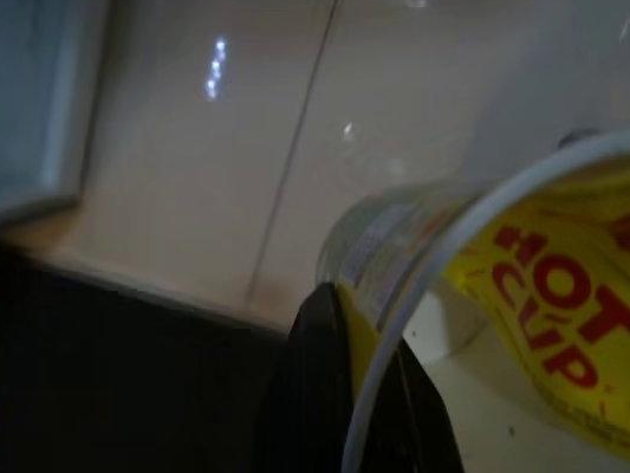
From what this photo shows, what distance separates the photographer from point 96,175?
538 mm

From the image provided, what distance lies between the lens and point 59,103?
44.7 centimetres

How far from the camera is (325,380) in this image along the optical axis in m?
0.069

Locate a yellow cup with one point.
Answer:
(557, 323)

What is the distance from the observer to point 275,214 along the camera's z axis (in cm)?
55.1

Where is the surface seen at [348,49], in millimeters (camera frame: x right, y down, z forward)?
(36, -208, 537)

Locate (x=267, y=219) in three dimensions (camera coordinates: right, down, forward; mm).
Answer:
(-55, -20, 547)

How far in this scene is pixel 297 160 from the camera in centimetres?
54.7

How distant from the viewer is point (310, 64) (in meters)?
0.517

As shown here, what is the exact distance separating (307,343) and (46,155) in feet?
1.571

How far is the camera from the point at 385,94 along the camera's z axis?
0.544 meters

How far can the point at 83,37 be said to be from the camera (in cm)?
43.8

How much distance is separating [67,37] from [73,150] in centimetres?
11.4

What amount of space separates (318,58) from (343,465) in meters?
0.516
